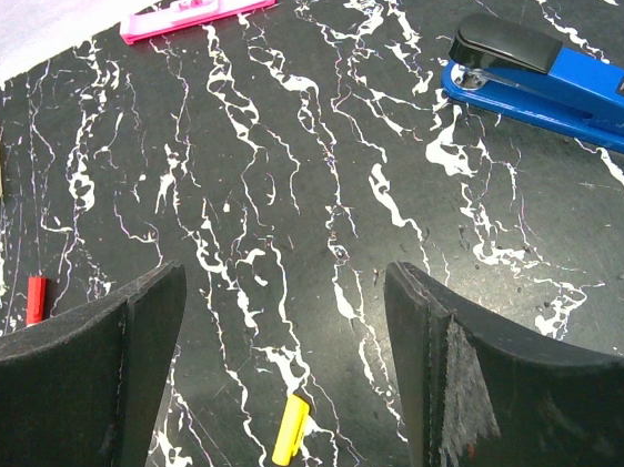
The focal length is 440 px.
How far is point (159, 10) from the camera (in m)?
0.429
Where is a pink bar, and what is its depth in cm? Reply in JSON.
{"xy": [210, 6], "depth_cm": 41.2}
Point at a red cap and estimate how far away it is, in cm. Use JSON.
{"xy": [37, 283], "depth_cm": 36.3}
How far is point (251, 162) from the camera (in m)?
0.358
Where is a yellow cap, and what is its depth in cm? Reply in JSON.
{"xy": [289, 440], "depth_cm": 27.5}
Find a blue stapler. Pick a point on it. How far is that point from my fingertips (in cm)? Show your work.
Where the fingertips would meet: at (284, 269), depth ≈ 14.9 cm
Blue stapler: at (509, 69), depth ≈ 27.4 cm
Forward = object depth - fingertip depth = 27.4 - 14.9 = 12.5 cm
Right of the fingertips ≈ 13.5 cm
Down from the fingertips ≈ -11.2 cm
Distance = √(forward² + right² + down²) = √(12.5² + 13.5² + (-11.2)²) = 21.5 cm
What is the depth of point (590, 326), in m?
0.259
